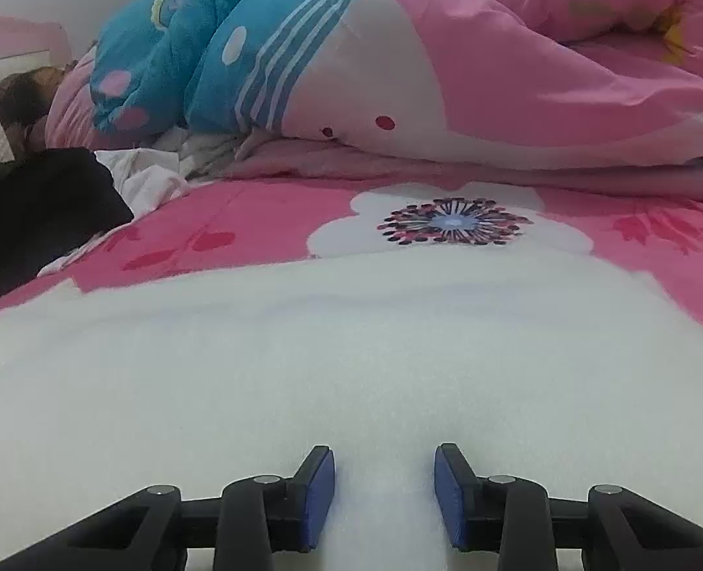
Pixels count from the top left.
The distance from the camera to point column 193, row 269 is forty-one centimetres.
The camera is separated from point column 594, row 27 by forty-nine centimetres.
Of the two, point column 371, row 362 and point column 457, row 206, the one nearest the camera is point column 371, row 362.
